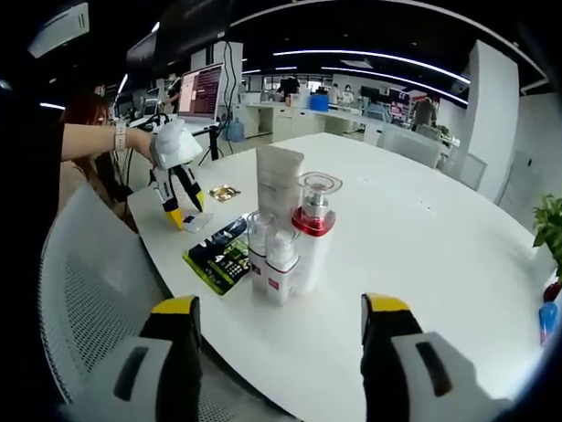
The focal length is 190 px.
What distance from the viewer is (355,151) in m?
0.853

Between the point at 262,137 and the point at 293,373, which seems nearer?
the point at 293,373

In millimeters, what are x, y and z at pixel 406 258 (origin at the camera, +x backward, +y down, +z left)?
(-300, 91, -236)

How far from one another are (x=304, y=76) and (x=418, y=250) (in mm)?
6069

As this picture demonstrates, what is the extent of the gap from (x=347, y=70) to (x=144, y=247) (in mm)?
6275

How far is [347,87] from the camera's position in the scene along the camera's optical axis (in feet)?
14.730

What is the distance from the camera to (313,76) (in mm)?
4695

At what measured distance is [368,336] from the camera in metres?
0.075

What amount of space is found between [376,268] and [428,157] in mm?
1000

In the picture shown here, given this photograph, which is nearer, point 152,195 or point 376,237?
point 376,237

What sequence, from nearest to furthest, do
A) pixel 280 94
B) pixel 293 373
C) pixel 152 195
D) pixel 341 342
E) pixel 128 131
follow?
pixel 293 373 < pixel 341 342 < pixel 128 131 < pixel 152 195 < pixel 280 94

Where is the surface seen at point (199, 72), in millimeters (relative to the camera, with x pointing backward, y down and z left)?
(-582, -564, 331)

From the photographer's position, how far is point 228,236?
33.8 centimetres

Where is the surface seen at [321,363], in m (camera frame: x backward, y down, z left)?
(-0.166, 0.175, -0.046)

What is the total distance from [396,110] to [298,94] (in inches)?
103.44

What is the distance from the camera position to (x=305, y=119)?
2.588m

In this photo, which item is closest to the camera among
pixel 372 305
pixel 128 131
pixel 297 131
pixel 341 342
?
pixel 372 305

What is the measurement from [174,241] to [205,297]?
0.142 metres

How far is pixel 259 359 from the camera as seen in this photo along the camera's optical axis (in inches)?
6.70

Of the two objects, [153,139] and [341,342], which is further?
[153,139]

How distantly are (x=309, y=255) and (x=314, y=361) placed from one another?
0.130m

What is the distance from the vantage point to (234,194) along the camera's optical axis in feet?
1.537

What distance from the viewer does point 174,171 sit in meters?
0.342
